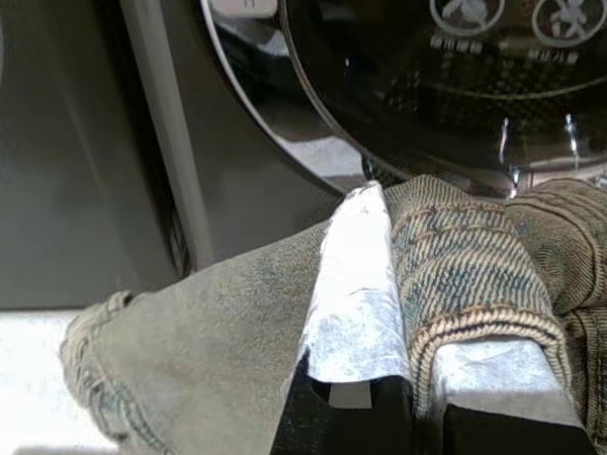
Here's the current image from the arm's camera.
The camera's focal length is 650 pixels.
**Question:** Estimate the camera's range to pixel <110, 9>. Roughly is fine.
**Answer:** Its depth is about 0.56 m.

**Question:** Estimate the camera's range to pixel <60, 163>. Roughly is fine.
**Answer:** Its depth is about 0.67 m.

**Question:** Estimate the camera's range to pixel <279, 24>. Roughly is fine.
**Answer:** Its depth is about 0.46 m.

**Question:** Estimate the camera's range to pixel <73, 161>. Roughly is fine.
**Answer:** Its depth is about 0.67 m.

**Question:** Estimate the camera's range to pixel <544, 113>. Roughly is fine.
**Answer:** Its depth is about 0.52 m.

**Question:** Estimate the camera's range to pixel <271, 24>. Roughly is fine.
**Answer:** Its depth is about 0.47 m.

